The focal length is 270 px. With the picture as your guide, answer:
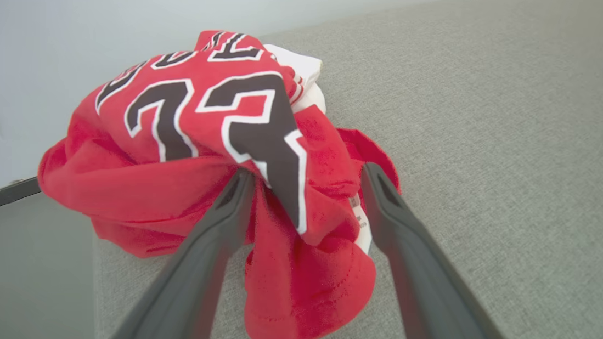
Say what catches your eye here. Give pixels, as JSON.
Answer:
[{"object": "jersey", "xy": [189, 109]}]

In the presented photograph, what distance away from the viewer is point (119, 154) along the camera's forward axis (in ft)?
0.431

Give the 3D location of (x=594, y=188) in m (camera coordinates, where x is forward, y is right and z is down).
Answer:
(0.211, 0.229, 0.015)

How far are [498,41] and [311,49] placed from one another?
23.0 cm

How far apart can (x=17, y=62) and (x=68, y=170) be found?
1.708 feet

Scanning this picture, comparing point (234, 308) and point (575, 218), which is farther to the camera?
point (575, 218)

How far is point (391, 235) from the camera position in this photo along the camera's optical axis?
81mm

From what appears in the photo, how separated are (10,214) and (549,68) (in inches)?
35.03

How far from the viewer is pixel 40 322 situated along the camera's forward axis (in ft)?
1.326

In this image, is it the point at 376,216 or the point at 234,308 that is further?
the point at 234,308

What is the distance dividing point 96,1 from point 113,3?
0.079 feet

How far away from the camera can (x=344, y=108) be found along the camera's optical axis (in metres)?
0.251

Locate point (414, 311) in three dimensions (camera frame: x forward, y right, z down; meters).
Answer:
(0.065, 0.027, 0.033)

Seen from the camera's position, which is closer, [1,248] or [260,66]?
[260,66]

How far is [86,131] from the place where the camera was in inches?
5.37

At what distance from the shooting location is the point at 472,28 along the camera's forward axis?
1.135ft

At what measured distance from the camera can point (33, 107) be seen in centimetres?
50.0

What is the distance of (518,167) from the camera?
21.9cm
